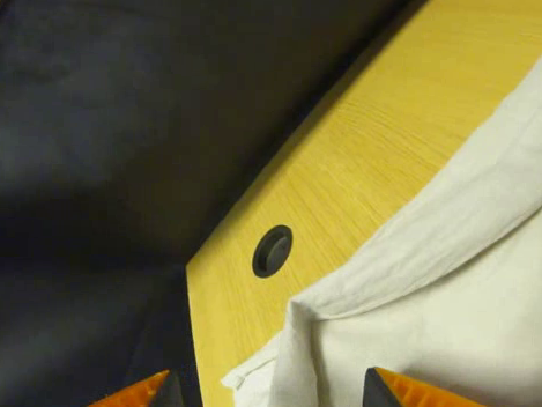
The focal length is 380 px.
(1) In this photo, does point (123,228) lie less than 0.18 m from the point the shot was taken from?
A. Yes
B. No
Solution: B.
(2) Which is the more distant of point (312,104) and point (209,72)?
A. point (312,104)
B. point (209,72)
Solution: A.
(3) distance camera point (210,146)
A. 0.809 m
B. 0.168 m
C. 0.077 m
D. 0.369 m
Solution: D.
